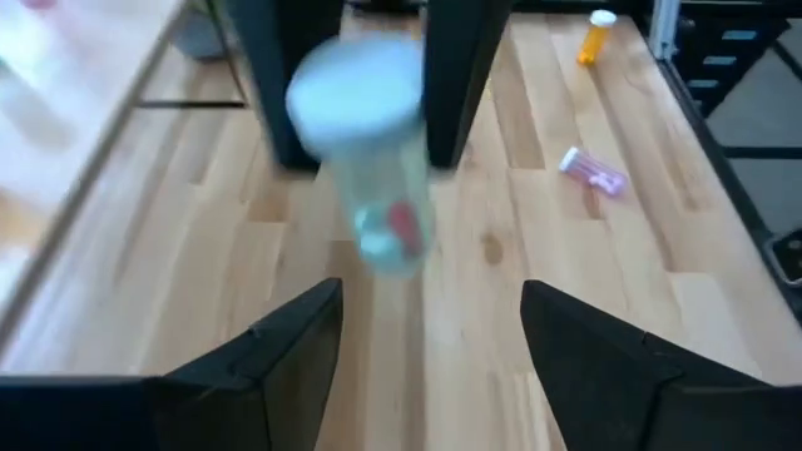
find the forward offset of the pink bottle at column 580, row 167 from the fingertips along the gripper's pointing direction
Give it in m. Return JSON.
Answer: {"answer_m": 0.320}
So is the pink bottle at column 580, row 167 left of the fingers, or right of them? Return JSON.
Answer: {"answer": "right"}
